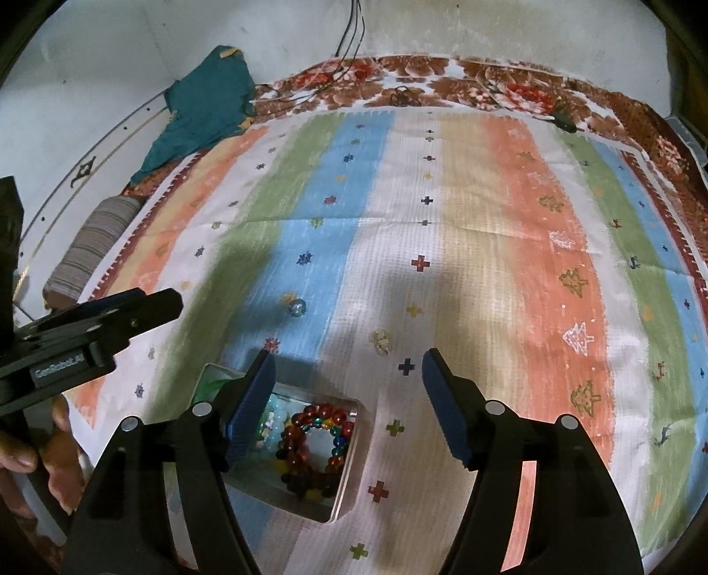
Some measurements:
Query: What depth does the camera see the surface at (x=390, y=93) at? [mm]
Result: Approx. 597 mm
Query: Work out how far the surface at (x=360, y=70) is from the camera's viewpoint. [mm]
Result: Approx. 686 mm
Query: From the surface at (x=360, y=70), how far is the surface at (x=172, y=261)? [mm]
Result: Approx. 809 mm
Query: From the camera, how far is the surface at (x=264, y=361)? [mm]
Result: Approx. 105 mm
Query: So how far away from us is the surface at (x=555, y=297) in this picture? [mm]
Result: Approx. 239 mm
Query: What's the 3D distance the surface at (x=587, y=265) to the surface at (x=264, y=361)? [mm]
Result: Approx. 365 mm
Query: What is the depth separation between the surface at (x=587, y=265) and the surface at (x=223, y=210), the farther of the two? [mm]
Result: Approx. 189 mm
